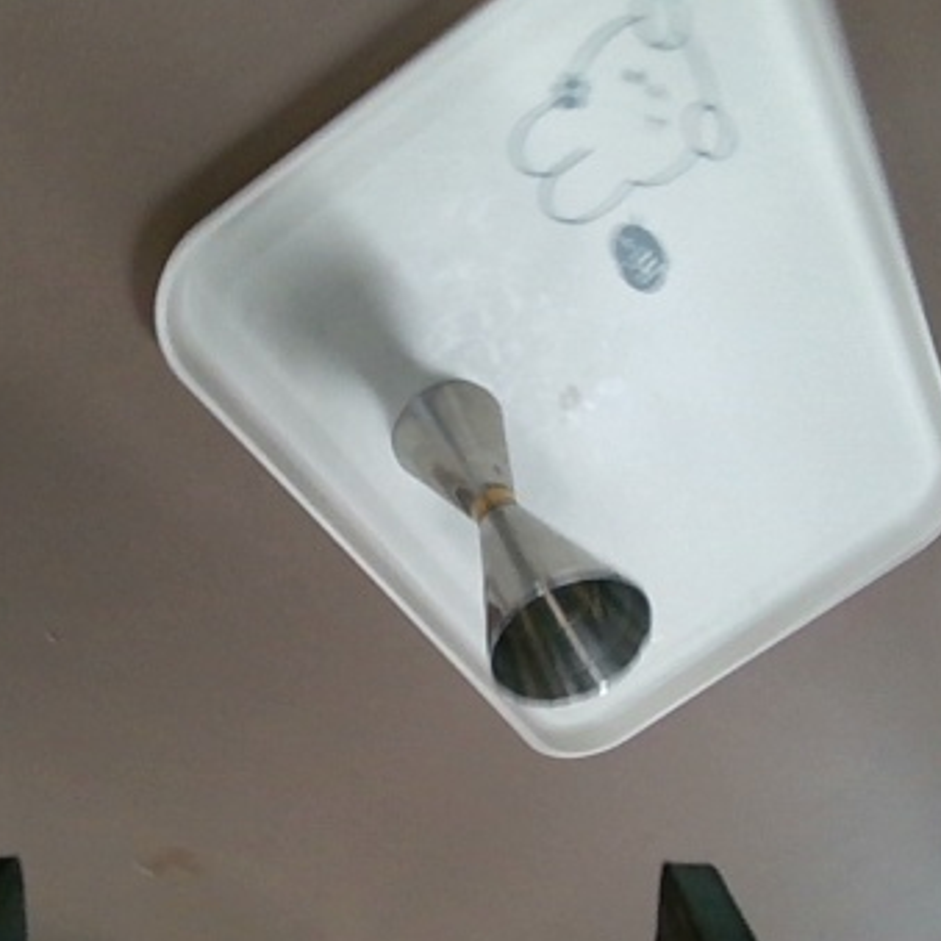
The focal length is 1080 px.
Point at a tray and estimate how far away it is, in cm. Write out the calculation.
Pixel: (786, 259)
Opposite edges: (346, 550), (872, 146)
Span in the image = sqrt((872 - 346)^2 + (550 - 146)^2) = 663 px
True span ≈ 22.8 cm
Depth = focal length * true span / span in the image = 1080 * 22.8 / 663 = 37.1 cm
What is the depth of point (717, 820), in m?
0.580
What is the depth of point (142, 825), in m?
0.461
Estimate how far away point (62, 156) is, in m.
0.297
